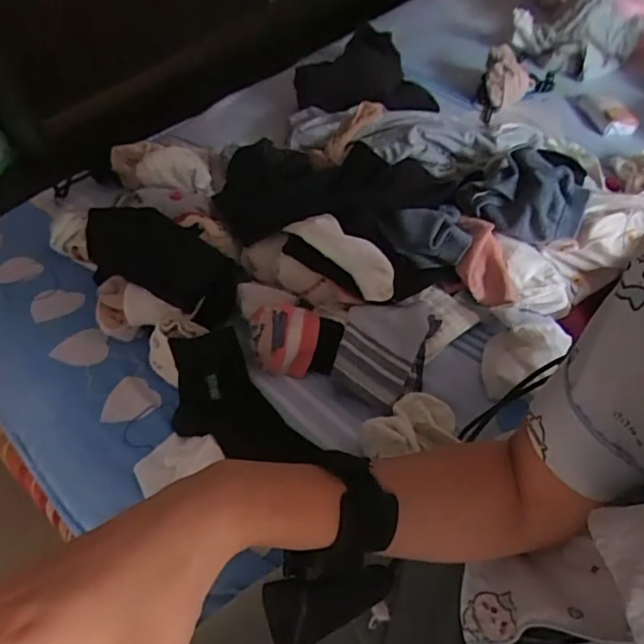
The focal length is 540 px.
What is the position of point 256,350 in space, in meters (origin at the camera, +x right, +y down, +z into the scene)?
(-0.070, 0.030, 0.580)

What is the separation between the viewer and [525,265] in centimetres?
63.7

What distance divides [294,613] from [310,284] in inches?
15.10

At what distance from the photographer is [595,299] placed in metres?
0.630

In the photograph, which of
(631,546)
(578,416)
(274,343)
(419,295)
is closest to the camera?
(631,546)

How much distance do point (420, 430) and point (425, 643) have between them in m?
0.201

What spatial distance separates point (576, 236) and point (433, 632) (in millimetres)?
462

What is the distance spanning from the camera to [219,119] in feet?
3.311

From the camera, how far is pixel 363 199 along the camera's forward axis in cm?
62.7

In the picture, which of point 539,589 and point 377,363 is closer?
point 539,589

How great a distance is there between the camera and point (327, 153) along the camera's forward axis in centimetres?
77.8

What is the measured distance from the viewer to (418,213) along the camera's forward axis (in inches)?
24.63

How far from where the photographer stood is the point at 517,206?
627 mm

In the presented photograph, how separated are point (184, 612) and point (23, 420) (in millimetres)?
438

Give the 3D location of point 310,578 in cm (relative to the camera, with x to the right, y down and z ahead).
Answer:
(-0.6, 13.4, 27.9)

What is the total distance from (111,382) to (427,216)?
0.402 m

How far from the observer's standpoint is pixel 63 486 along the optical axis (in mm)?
532

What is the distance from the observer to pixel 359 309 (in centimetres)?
58.3

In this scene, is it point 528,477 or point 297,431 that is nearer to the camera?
point 528,477

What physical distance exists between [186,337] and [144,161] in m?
0.237

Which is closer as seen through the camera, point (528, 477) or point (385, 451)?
point (528, 477)

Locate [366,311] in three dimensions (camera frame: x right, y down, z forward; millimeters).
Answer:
(48, -12, 583)

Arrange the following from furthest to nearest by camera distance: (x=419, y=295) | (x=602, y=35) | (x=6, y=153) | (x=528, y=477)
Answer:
(x=6, y=153), (x=602, y=35), (x=419, y=295), (x=528, y=477)
